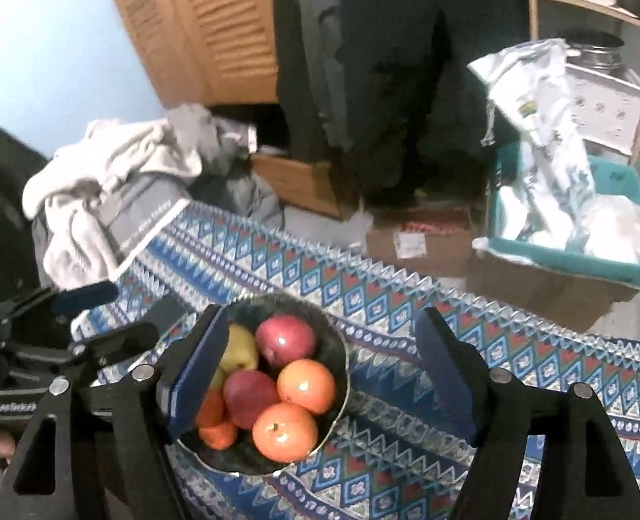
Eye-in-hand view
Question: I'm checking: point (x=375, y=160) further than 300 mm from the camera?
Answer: Yes

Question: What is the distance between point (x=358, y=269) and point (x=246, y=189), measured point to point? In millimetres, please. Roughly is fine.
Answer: ~685 mm

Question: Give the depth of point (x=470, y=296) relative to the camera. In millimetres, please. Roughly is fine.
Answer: ~363 mm

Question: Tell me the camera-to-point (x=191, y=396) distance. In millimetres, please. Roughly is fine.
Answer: ~81 mm

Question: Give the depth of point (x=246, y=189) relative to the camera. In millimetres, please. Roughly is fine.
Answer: ~1006 mm

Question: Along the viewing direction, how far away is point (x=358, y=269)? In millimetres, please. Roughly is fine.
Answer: ~441 mm

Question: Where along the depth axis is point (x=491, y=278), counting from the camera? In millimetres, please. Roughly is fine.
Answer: ~525 mm

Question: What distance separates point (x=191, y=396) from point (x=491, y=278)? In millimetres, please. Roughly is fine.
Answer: ~571 mm

